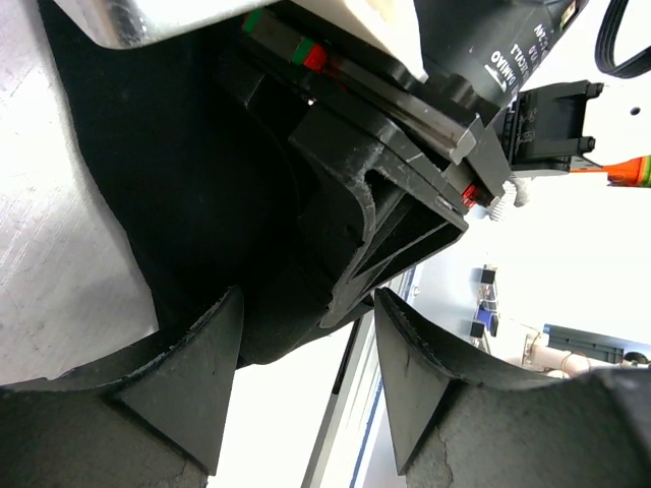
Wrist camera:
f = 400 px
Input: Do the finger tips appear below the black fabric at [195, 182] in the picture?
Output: yes
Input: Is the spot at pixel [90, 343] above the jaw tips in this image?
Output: no
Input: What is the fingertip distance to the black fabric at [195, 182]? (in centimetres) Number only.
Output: 5.9
